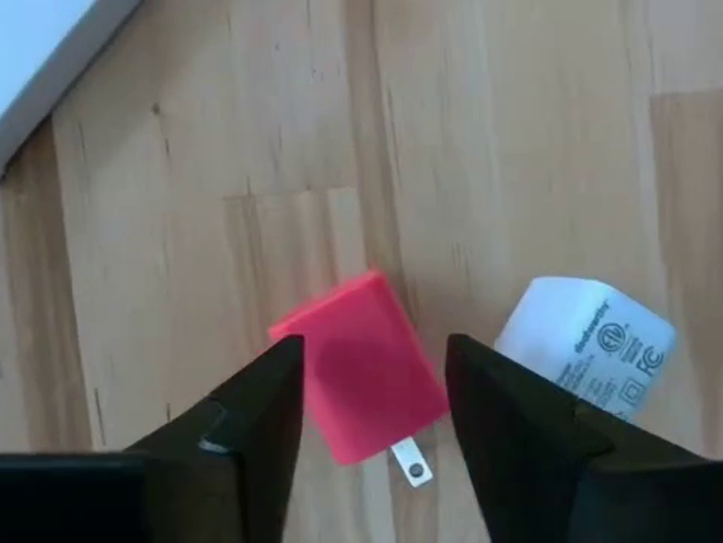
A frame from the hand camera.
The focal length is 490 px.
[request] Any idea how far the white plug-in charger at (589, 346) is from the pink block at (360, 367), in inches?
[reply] 2.1 inches
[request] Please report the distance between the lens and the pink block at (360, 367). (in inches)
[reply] 4.5 inches
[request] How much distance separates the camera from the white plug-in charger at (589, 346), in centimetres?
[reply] 11.5 centimetres
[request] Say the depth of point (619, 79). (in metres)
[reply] 0.156 metres
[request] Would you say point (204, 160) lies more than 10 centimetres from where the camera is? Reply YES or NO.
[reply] YES
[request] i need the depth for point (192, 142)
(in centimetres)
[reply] 14.4 centimetres
